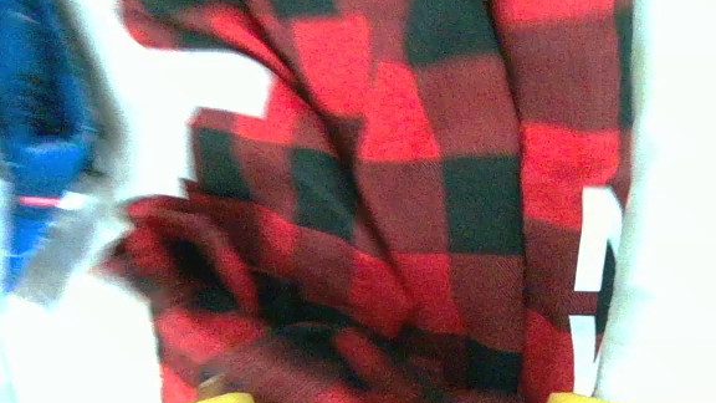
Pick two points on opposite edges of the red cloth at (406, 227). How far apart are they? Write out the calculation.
Real size ≈ 18.0 cm
Edge pixels: (134, 227), (583, 227)
Size in the image = 583 − 134 = 449 px
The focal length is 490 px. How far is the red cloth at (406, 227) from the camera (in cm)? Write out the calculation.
Distance = focal length × real size / size in the image = 490 × 18.0 / 449 = 19.6 cm
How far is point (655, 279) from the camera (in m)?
0.174
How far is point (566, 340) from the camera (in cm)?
17.8
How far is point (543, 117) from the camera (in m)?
0.162
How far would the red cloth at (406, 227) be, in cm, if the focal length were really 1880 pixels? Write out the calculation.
Distance = focal length × real size / size in the image = 1880 × 18.0 / 449 = 75.4 cm
